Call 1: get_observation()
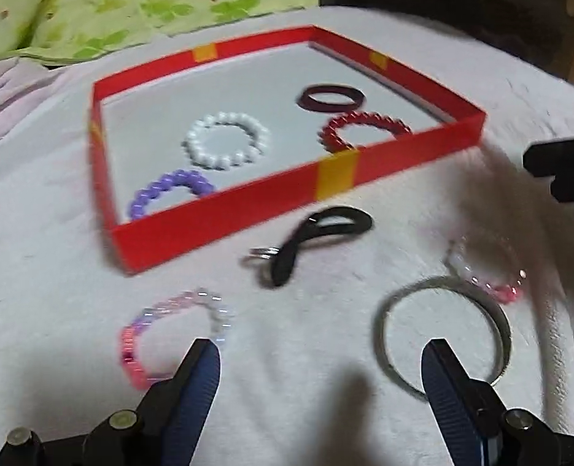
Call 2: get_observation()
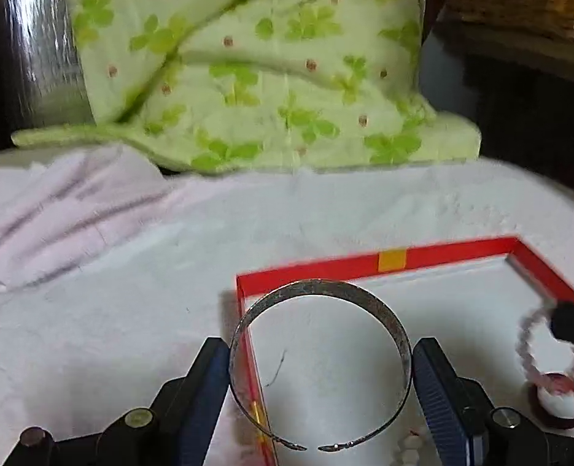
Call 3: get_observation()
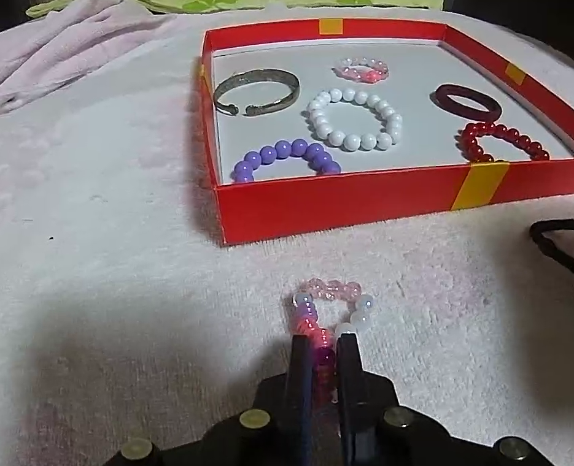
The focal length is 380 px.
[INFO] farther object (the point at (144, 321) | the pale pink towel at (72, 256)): The pale pink towel at (72, 256)
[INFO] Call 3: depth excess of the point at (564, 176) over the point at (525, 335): 4.7 centimeters
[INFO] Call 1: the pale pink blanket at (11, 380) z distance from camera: 14.9 centimeters
